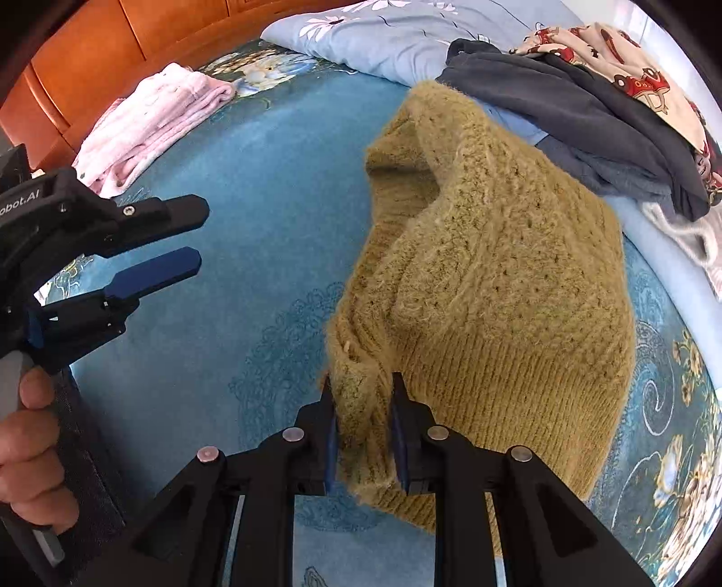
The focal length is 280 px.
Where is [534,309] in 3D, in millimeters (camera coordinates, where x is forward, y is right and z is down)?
(117, 86, 0)

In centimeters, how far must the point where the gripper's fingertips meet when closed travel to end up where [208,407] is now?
12.9

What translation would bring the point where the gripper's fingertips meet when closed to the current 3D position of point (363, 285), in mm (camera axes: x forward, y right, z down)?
(3, 1, -48)

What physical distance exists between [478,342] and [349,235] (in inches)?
5.50

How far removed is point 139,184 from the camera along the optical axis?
0.277m

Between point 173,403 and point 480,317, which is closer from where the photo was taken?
point 480,317

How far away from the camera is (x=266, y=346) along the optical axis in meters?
0.192

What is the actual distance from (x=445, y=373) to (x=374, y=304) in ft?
0.157

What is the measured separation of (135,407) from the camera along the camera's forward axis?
17.7 centimetres

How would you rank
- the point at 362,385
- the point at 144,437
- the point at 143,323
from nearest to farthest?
the point at 362,385
the point at 144,437
the point at 143,323

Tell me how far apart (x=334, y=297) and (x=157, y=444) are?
198 mm

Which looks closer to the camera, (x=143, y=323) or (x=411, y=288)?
(x=411, y=288)

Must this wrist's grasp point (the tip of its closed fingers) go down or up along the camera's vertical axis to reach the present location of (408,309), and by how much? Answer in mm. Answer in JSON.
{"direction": "up", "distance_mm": 37}

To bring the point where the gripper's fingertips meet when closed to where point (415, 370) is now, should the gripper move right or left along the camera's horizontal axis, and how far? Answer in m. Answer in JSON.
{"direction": "right", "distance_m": 0.025}

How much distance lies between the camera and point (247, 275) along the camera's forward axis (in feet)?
0.700

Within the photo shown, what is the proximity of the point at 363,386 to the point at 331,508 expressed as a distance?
0.116 meters

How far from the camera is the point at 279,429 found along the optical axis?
17.0 cm

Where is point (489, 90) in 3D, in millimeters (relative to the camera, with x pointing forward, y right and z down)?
(190, 130, -219)

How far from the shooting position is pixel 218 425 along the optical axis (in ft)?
0.563

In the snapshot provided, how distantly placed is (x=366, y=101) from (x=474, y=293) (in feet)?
1.064

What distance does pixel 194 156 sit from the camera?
0.922 ft

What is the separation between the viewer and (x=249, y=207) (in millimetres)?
239

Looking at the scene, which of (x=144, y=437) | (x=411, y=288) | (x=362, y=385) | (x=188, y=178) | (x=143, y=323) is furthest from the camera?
(x=188, y=178)

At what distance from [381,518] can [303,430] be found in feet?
0.405

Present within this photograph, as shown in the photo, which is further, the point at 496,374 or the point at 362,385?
the point at 496,374

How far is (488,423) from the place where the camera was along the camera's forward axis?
0.122 metres

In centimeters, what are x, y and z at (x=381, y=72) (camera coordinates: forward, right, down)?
(29.8, 3.2, -35.3)
